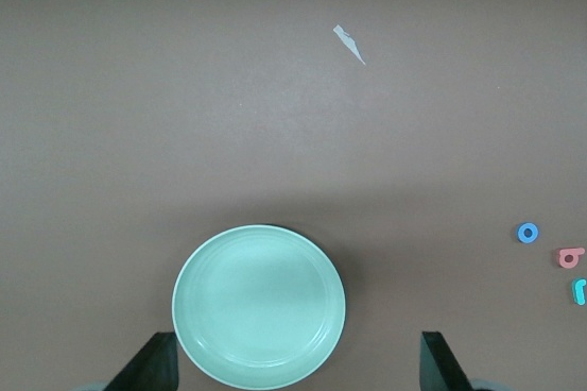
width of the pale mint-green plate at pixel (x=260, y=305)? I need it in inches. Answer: 7.8 inches.
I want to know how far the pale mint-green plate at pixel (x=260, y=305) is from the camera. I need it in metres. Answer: 0.493 metres.
